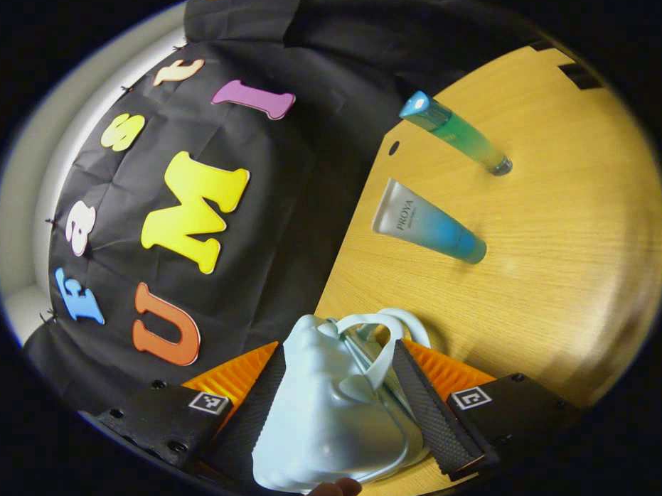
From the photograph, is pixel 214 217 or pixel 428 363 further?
pixel 214 217

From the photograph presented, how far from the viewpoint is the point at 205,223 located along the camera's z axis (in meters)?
0.59

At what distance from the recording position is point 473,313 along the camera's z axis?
18.9 cm

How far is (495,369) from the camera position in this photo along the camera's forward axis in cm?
13.2

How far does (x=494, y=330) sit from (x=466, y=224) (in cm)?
15.2

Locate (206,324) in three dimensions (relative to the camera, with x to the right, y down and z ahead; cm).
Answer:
(-38.8, 26.5, 59.3)

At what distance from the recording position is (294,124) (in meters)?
0.64

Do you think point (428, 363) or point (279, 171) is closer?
point (428, 363)

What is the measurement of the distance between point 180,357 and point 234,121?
2.993ft

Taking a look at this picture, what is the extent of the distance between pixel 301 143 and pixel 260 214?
287 millimetres

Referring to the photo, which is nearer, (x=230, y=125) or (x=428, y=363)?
(x=428, y=363)

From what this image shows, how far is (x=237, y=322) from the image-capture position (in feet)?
2.00

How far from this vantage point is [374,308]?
373mm

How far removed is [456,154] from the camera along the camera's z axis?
0.31 metres

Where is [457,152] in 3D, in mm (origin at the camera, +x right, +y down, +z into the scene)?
(214, -188, 314)

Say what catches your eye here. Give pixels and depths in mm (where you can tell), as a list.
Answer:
- pale blue suitcase [328, 409]
- green bottle [456, 133]: 175 mm
- blue tube [430, 224]: 176 mm

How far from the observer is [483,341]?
0.527ft

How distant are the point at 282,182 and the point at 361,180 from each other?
0.25 metres
